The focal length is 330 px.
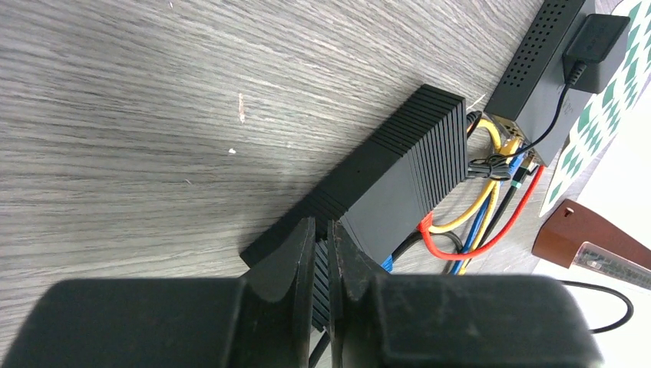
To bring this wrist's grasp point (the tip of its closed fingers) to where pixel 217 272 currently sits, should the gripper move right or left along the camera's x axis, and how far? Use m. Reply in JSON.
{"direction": "left", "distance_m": 0.048}

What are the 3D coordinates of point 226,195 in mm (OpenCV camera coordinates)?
(-42, 4, 140)

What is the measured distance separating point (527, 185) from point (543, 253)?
0.305 meters

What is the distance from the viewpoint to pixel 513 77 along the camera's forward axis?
0.812 feet

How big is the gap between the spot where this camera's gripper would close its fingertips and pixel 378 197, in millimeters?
37

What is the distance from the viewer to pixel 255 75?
124 millimetres

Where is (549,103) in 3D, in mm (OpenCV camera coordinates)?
(180, -65, 264)

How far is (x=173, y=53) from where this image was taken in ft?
0.340

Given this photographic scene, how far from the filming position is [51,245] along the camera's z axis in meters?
0.106

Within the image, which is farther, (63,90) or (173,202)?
(173,202)

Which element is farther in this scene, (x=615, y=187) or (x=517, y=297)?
(x=615, y=187)

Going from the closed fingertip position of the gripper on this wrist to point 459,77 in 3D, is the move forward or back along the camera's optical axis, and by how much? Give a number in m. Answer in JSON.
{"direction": "forward", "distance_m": 0.063}

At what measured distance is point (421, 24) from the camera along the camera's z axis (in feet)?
0.555

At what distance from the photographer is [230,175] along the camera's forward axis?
0.449 ft

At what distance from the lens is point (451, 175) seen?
0.201 meters

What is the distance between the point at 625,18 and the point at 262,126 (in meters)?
0.262

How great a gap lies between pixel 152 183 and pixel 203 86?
39 millimetres

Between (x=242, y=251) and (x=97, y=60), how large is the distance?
0.098m

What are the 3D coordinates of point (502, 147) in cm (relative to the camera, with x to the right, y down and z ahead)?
(15.3, -3.2, 28.5)

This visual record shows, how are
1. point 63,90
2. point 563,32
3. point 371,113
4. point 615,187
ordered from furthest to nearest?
point 615,187 > point 563,32 > point 371,113 > point 63,90

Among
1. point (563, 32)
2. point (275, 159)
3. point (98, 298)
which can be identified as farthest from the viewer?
point (563, 32)

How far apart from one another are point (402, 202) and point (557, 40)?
173mm

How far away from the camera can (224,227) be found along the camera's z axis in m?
0.147

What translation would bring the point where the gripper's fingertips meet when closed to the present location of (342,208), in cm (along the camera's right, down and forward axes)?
(1.1, -0.7, 0.9)

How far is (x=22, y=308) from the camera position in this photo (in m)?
0.108

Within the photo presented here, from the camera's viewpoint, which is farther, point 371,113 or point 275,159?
point 371,113

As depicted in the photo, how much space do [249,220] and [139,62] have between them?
3.12 inches
